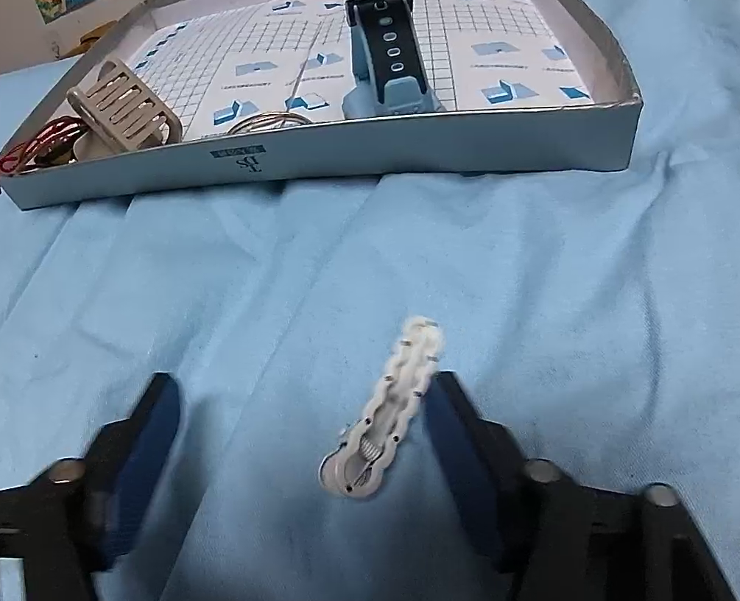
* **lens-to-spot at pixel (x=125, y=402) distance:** 12.0 cm
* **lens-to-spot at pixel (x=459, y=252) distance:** 13.6 cm
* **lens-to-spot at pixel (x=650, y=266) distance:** 10.5 cm
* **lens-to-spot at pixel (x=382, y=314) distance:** 12.7 cm
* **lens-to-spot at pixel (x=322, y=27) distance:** 27.1 cm
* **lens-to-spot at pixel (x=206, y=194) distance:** 19.2 cm
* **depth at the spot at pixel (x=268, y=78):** 23.9 cm
